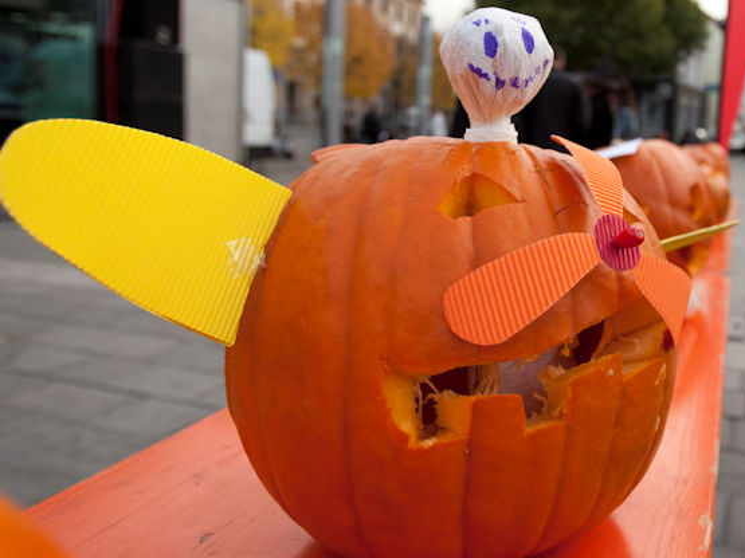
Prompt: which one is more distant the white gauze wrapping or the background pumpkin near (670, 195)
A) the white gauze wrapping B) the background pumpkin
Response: B) the background pumpkin

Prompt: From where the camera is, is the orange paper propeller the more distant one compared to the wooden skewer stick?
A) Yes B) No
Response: B) No

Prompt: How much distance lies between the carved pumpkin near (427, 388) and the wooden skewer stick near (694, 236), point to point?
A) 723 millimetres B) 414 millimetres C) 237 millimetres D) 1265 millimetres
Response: C) 237 millimetres

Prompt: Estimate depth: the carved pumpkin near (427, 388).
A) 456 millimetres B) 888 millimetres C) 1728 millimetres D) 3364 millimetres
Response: B) 888 millimetres

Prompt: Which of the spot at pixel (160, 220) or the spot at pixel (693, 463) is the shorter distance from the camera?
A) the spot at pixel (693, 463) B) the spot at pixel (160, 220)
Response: B) the spot at pixel (160, 220)

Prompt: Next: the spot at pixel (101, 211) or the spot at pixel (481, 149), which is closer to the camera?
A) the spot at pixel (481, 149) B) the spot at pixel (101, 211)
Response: B) the spot at pixel (101, 211)

